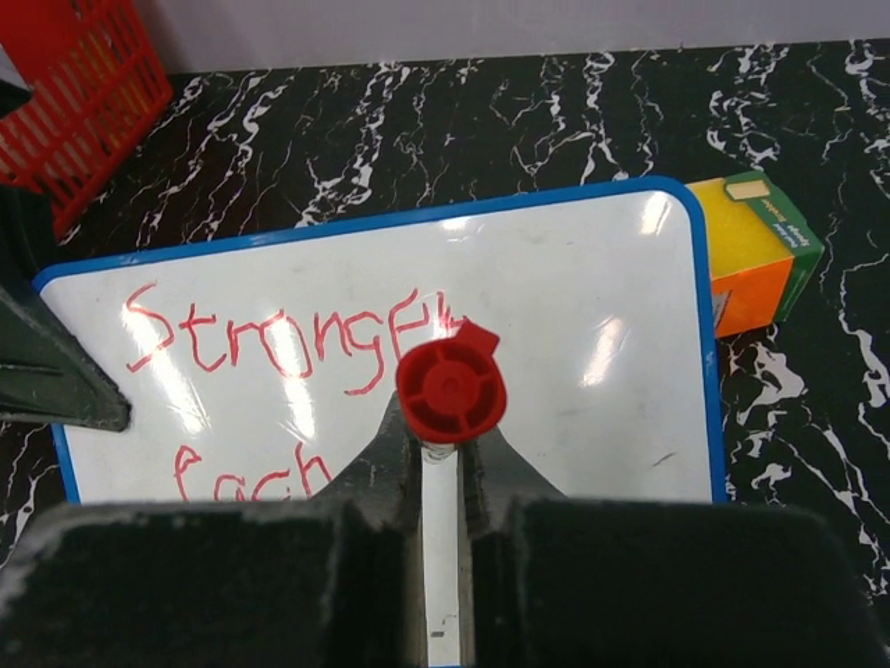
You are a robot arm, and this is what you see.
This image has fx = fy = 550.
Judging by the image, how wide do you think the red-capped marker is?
about 1.5 centimeters
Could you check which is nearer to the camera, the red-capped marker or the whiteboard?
the red-capped marker
